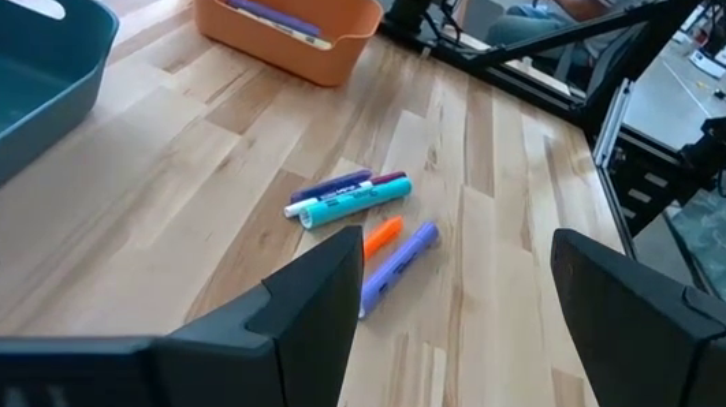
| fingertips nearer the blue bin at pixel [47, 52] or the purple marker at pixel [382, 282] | the purple marker |
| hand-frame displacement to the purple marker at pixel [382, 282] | left: 1.7 inches / down: 5.4 inches / forward: 7.6 inches |
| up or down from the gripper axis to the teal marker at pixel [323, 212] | down |
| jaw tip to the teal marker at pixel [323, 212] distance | 10.7 inches |
